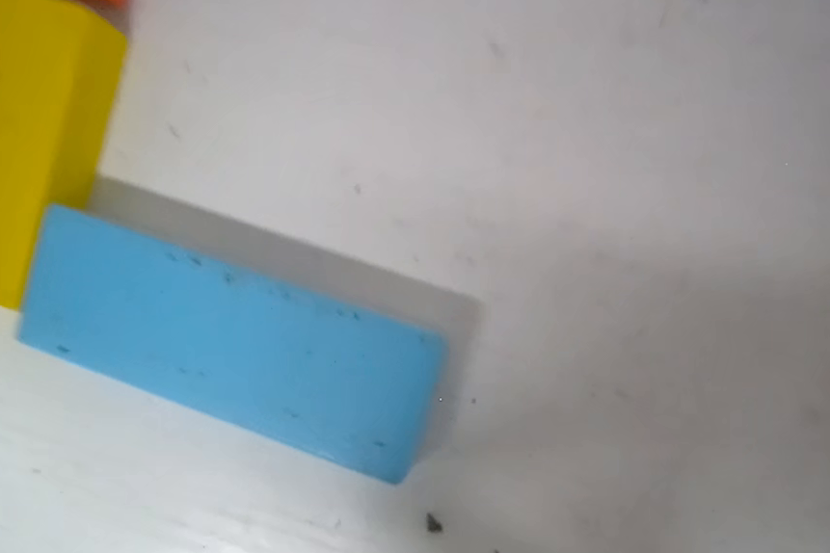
* **longest extent of the light blue block located at (297, 365) (centimetres):** 8.7
* **the light blue block located at (297, 365) physical width (centimetres):** 2.8
